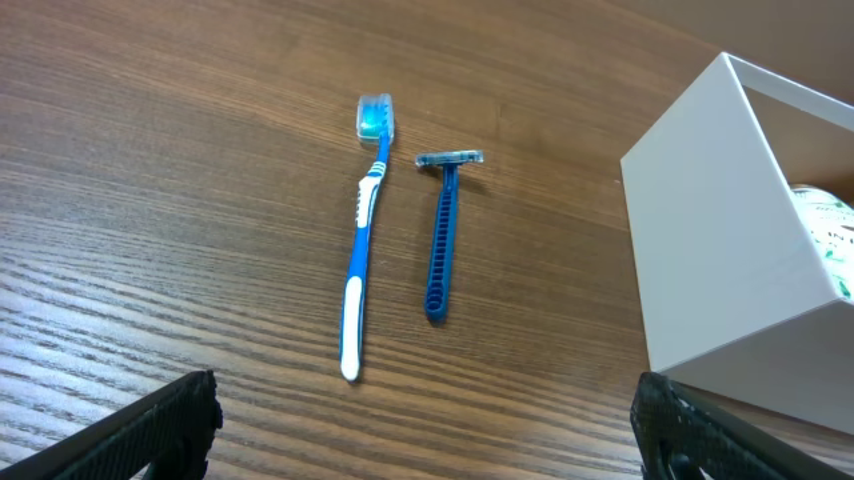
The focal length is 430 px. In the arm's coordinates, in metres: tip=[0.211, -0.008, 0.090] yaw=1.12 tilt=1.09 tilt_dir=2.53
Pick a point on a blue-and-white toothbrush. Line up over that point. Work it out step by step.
Blue-and-white toothbrush: pixel (375, 118)
Going straight down, the gripper lands at: (350, 462)
Error right in the image ~ -0.008 m (as if seen from straight overhead; perspective puts the point's pixel right of the landing spot)
Error up in the image ~ 0.200 m
Image right, in the arm's axes = (cos(yaw), sin(yaw)) = (cos(1.12), sin(1.12)) = (0.436, 0.900)
Image up, in the arm's axes = (-sin(yaw), cos(yaw)) = (-0.900, 0.436)
Move = error right * image right + error up * image up = -0.008 * (0.436, 0.900) + 0.200 * (-0.900, 0.436) = (-0.183, 0.080) m
New position = tip + move = (0.211, -0.008) + (-0.183, 0.080) = (0.028, 0.072) m
Length of the move = sqrt((-0.183)**2 + 0.080**2) = 0.200 m
Lined up already (within 0.02 m)? 0.200 >= 0.02, so no
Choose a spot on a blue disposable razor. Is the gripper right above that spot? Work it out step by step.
Blue disposable razor: pixel (446, 159)
Going straight down, the gripper lands at: (350, 462)
Error right in the image ~ 0.040 m
Error up in the image ~ 0.174 m
Image right, in the arm's axes = (cos(yaw), sin(yaw)) = (cos(1.12), sin(1.12)) = (0.436, 0.900)
Image up, in the arm's axes = (-sin(yaw), cos(yaw)) = (-0.900, 0.436)
Move = error right * image right + error up * image up = 0.040 * (0.436, 0.900) + 0.174 * (-0.900, 0.436) = (-0.139, 0.112) m
New position = tip + move = (0.211, -0.008) + (-0.139, 0.112) = (0.072, 0.104) m
Length of the move = sqrt((-0.139)**2 + 0.112**2) = 0.179 m
Lined up (within 0.02 m)? 0.179 >= 0.02, so no
